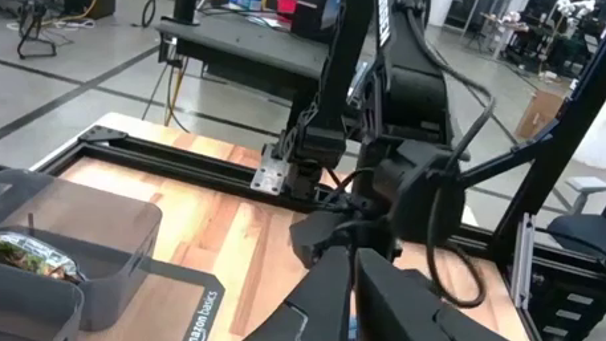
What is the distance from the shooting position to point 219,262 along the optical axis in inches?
22.56

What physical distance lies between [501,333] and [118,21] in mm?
4730

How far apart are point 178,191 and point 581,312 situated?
2.446 feet

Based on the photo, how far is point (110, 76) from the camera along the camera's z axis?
3231 millimetres

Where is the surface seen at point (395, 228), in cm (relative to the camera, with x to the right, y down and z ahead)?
(7.4, 4.6, 33.8)

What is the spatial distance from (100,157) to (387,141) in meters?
0.530

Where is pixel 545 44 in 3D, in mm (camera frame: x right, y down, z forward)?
(2697, -1397, 4746)

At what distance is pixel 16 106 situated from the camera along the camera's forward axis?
2.546 m

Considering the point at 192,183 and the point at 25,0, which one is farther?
the point at 25,0

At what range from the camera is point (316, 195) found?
2.395 ft

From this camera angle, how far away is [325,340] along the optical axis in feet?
0.199

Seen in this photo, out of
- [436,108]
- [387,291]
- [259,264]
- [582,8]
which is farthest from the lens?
[582,8]

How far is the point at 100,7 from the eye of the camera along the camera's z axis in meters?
4.150

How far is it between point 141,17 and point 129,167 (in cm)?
451.6

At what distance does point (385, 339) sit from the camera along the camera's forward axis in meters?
0.074

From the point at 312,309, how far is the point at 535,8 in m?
5.578

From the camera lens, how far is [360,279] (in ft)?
0.294

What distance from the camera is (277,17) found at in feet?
4.381

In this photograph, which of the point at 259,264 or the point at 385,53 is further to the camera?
the point at 259,264

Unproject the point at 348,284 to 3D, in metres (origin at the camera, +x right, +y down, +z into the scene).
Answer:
(0.009, 0.022, 0.082)

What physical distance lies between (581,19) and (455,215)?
17.537 ft

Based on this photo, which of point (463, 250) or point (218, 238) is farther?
point (463, 250)

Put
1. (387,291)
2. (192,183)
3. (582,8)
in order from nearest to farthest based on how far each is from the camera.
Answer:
(387,291)
(192,183)
(582,8)
